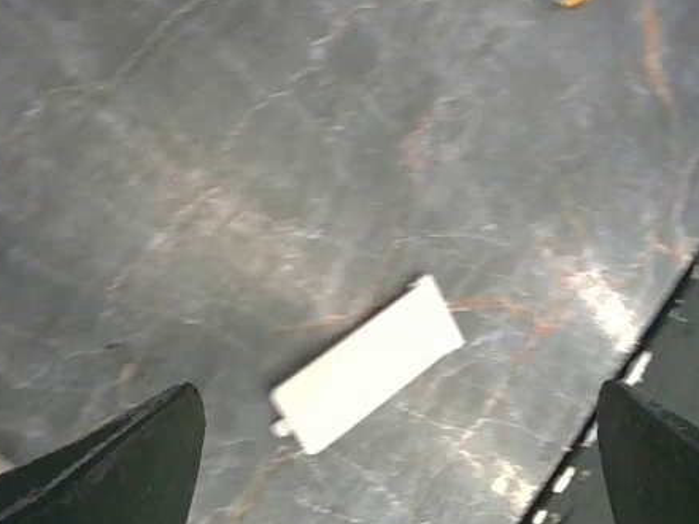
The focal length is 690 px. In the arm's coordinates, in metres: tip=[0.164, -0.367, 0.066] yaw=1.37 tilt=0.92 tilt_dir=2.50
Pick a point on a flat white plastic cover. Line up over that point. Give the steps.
Flat white plastic cover: pixel (367, 364)
Where the gripper would land: (305, 366)
Offset right in the image ≈ 0.020 m
Offset up in the image ≈ -0.001 m
Image right, in the arm's axes = (cos(yaw), sin(yaw)) = (cos(1.37), sin(1.37)) = (0.199, 0.980)
Image up, in the arm's axes = (-sin(yaw), cos(yaw)) = (-0.980, 0.199)
Move = offset right · image right + offset up · image up = 0.020 · (0.199, 0.980) + (-0.001) · (-0.980, 0.199) = (0.005, 0.019) m
Goal = tip + move = (0.164, -0.367) + (0.005, 0.019) = (0.169, -0.348) m
Length of the move = √(0.005² + 0.019²) = 0.01965 m
Lined up before the move (within 0.02 m)? 0.01965 < 0.02, so yes
